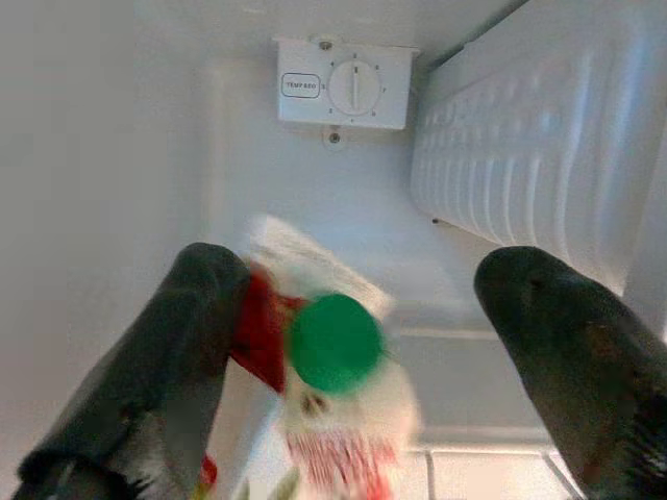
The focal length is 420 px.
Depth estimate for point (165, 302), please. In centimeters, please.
7.1 centimeters

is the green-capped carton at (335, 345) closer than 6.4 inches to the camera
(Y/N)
Y

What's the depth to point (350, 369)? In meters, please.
0.097 meters

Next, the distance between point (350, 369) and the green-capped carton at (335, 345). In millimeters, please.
7 millimeters

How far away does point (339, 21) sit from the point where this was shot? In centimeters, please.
22.9 centimeters

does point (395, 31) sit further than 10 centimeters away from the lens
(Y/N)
Y

